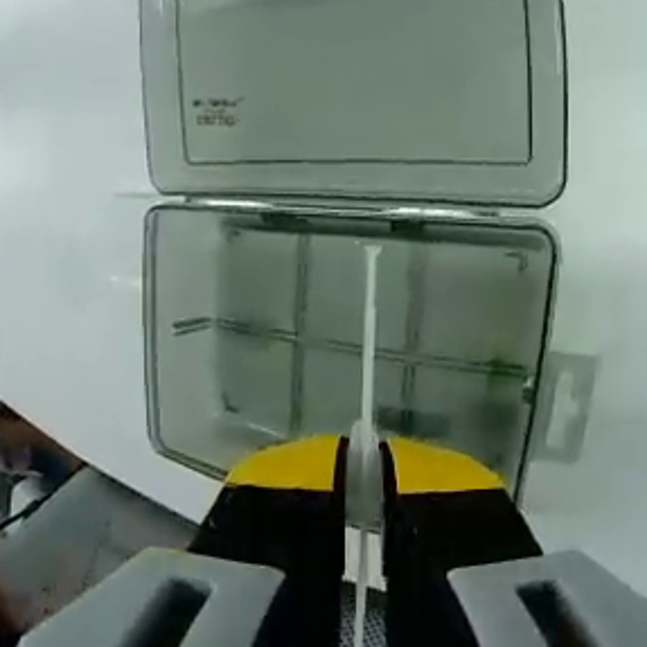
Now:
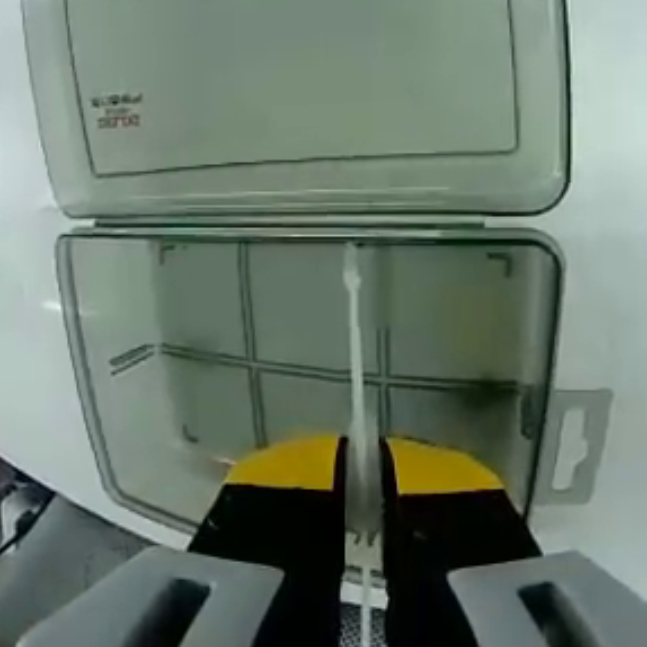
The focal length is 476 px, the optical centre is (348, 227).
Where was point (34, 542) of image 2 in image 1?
[52, 509]
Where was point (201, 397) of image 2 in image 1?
[245, 369]
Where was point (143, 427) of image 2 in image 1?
[191, 389]
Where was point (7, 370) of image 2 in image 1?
[59, 341]
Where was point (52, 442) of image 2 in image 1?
[92, 411]
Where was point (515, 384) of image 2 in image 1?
[519, 368]
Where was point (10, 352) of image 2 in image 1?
[65, 324]
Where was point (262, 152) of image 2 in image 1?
[332, 150]
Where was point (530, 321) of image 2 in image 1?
[539, 312]
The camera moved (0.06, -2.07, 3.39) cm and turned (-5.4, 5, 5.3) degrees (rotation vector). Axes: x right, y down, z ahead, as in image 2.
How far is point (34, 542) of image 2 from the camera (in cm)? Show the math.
In image 1: (52, 509)
Lens distortion: too large to triangulate
Depth: about 22.3 cm
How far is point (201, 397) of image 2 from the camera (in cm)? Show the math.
In image 1: (245, 369)
Lens distortion: too large to triangulate
Depth: about 19.2 cm
